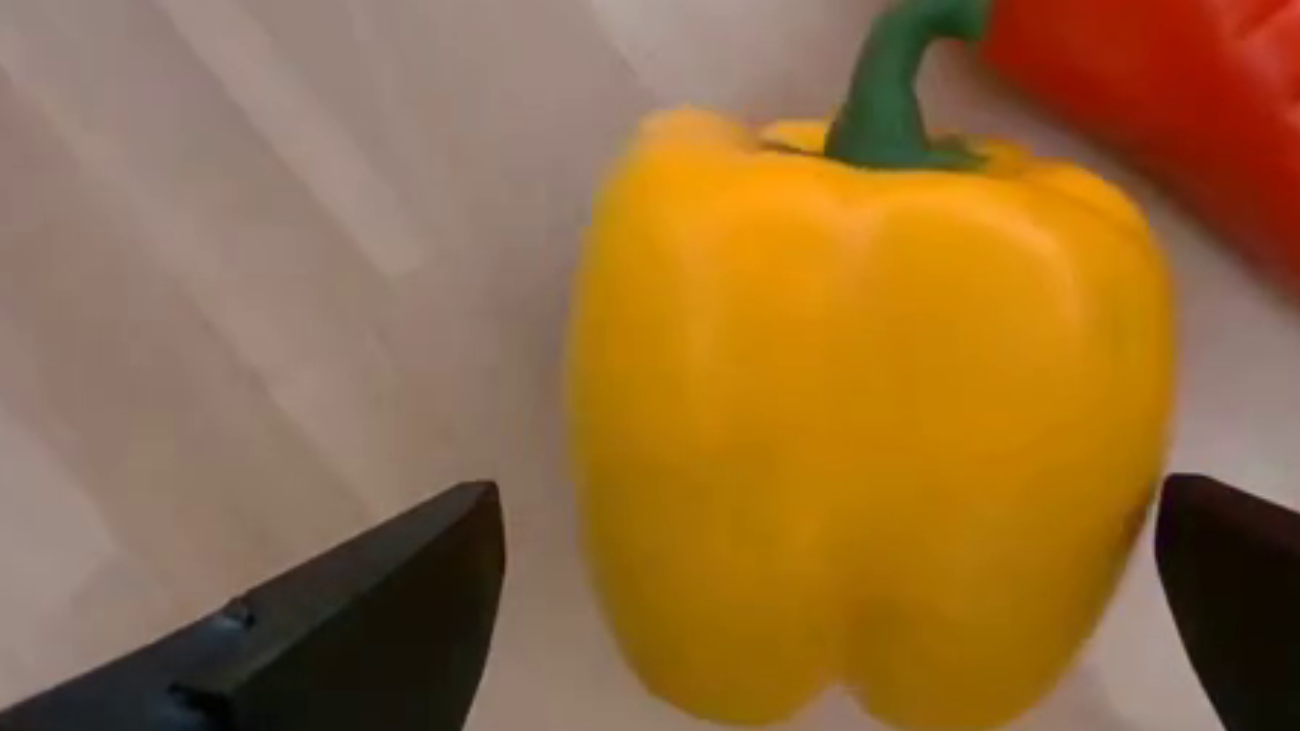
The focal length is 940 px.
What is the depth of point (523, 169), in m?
0.162
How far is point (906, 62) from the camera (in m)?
0.111
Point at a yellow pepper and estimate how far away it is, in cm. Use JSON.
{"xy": [869, 416], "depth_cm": 9.6}
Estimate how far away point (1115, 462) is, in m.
0.098
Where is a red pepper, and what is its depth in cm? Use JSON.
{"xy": [1255, 120], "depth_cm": 11.9}
